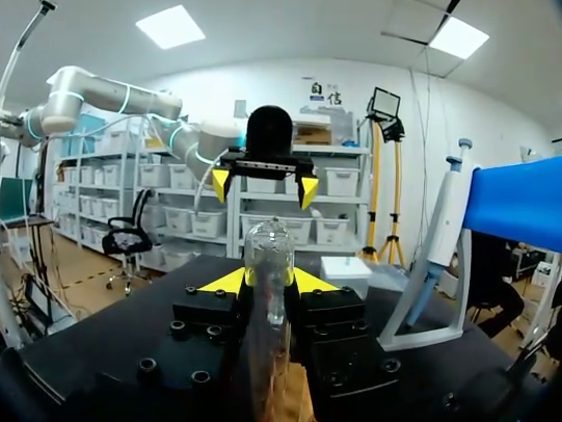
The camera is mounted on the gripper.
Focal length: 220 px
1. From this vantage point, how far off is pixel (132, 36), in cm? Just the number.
143.8
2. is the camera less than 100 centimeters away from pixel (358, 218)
No
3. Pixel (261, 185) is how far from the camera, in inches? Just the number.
72.9
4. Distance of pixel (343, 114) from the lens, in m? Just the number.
2.188
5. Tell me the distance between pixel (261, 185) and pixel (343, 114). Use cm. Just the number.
124.6
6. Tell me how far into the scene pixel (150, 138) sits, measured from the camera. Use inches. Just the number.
79.1
